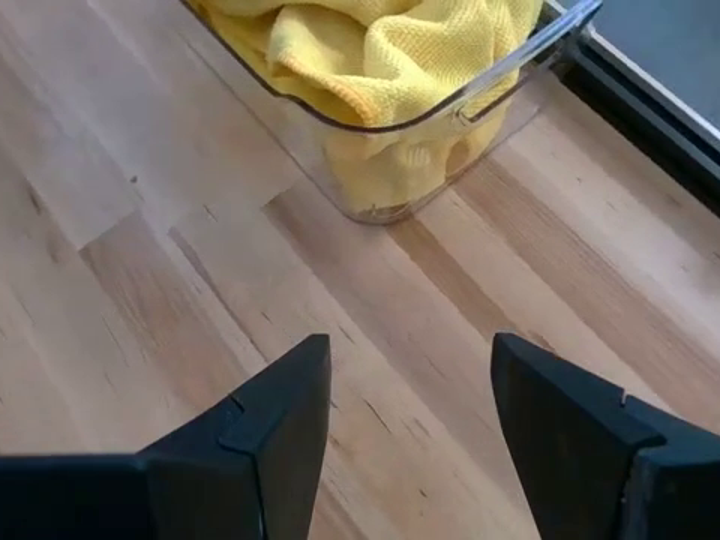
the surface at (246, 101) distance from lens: 29 cm
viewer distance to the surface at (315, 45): 19 cm
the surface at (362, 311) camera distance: 25 cm
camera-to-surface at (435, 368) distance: 24 cm
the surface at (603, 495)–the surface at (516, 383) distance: 3 cm
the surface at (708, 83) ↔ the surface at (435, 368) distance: 25 cm
